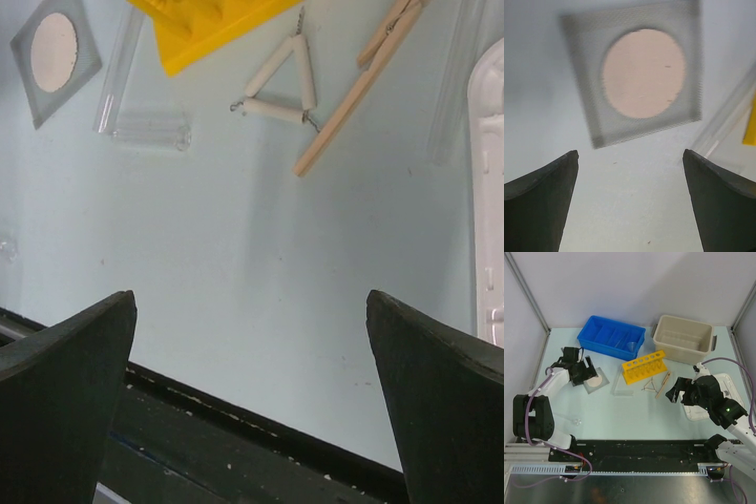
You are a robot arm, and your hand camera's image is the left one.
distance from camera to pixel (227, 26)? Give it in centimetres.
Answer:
33.4 centimetres.
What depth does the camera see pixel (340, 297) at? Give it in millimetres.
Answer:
About 307 millimetres.
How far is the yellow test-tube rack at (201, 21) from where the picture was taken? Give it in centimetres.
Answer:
34.7 centimetres, roughly.
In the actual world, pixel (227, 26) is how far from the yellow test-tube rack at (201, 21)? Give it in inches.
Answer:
That's roughly 1.1 inches.
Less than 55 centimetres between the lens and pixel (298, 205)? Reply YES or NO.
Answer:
YES
